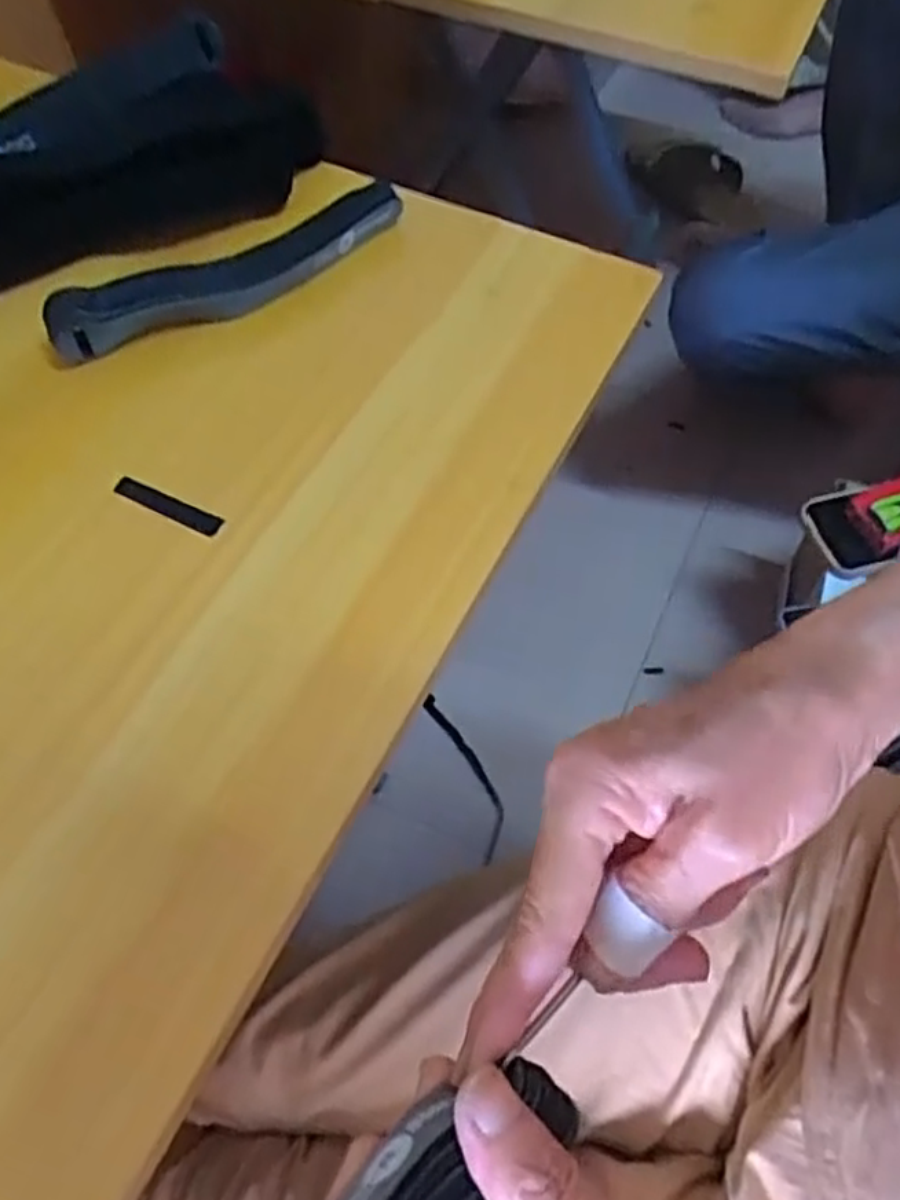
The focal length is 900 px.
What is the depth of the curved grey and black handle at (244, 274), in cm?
44.8
